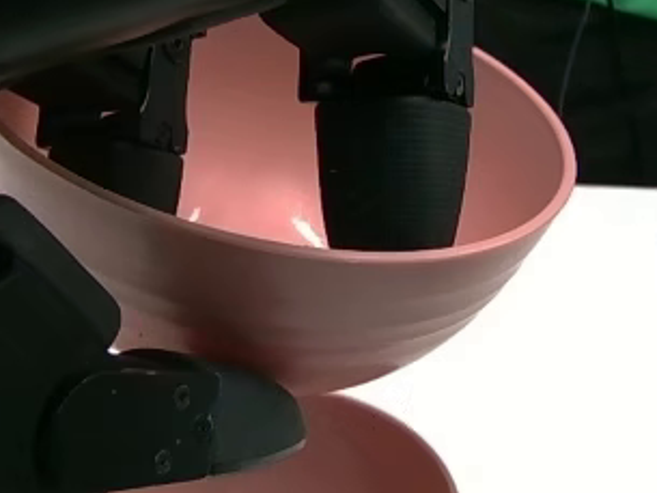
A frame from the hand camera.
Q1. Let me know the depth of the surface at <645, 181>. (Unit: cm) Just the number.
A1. 92.9

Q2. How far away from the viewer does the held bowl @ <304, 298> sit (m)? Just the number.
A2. 0.121

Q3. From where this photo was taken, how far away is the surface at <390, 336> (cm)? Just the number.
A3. 13.3

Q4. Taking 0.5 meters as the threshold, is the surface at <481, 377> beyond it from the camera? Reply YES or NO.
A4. NO

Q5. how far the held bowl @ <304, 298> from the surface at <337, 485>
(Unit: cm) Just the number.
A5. 15.6

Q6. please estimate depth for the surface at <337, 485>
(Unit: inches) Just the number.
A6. 10.3

